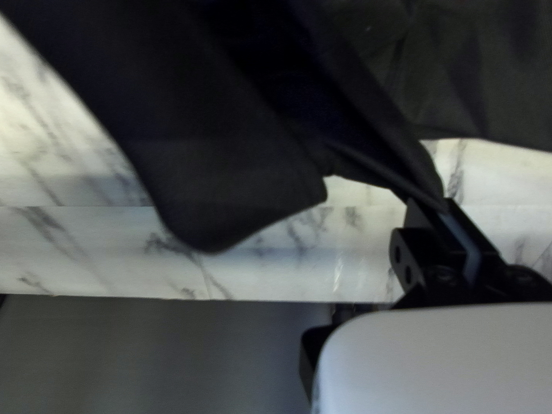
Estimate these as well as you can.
the point at (341,224) depth value (meters): 0.34
depth at the point at (191,333) (meters): 0.45
d(the point at (341,224), the point at (277,378)) (meters): 0.19
the point at (361,384) depth (meters): 0.07
spatial distance the point at (124,387) to the point at (361,384) (meters): 0.42
the point at (109,295) distance from lens (meters): 0.45
the point at (124,387) distance from lens (meters): 0.42
the point at (103,265) distance to camera (meters): 0.40
